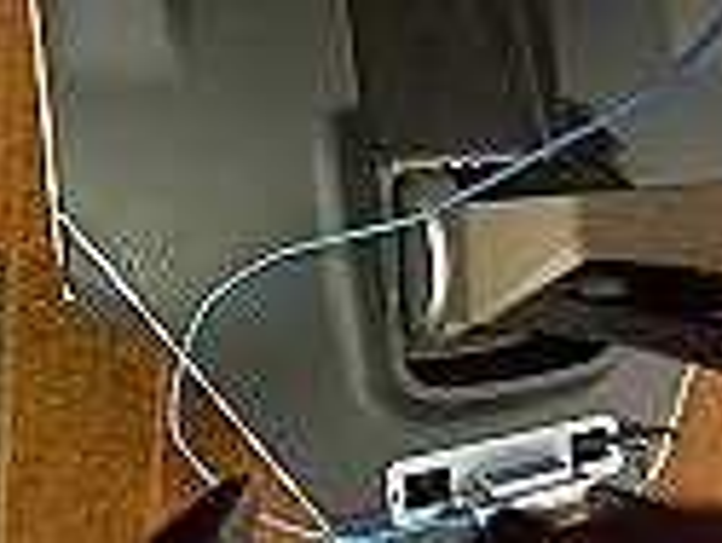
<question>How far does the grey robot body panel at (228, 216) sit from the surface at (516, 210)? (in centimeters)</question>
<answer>21.1 cm</answer>
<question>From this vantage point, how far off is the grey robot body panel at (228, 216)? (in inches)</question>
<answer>15.3 in</answer>
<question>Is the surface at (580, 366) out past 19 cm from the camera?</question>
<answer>Yes</answer>
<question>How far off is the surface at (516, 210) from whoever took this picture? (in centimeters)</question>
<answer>28.3 cm</answer>
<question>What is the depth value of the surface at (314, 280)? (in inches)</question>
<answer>15.4 in</answer>
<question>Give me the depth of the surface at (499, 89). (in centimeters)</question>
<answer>49.2 cm</answer>
